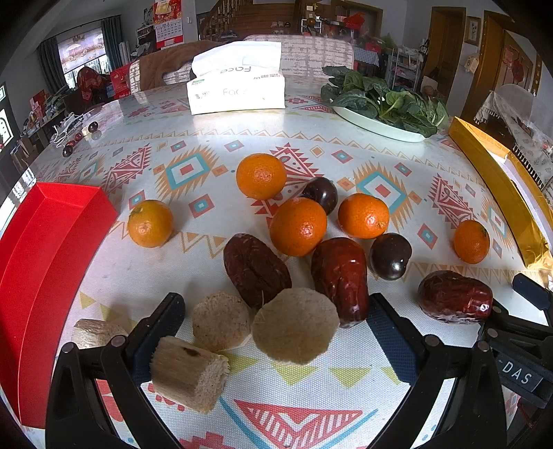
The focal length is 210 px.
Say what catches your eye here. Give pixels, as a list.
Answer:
- red tray (45, 262)

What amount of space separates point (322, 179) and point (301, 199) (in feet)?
0.11

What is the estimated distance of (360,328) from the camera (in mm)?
103

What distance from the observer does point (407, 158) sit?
0.677ft

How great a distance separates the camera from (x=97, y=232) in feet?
0.43

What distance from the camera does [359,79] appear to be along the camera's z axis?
23.3 cm

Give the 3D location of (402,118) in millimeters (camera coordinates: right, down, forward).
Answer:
(162, -147, 208)

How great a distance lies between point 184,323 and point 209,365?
0.149ft

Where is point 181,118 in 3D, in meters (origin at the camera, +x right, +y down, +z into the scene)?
(-0.143, -0.173, 0.266)

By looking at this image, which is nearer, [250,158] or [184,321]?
[184,321]

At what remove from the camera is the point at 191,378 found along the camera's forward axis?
0.06 metres

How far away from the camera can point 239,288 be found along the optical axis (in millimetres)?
99

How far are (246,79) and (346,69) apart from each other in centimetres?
18.2

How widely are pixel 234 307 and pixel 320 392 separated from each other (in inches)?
2.49

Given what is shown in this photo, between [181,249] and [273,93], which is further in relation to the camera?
[273,93]

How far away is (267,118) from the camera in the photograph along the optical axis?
9.87 inches

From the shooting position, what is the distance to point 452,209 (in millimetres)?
159

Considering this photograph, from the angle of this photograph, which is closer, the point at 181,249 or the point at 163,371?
the point at 163,371
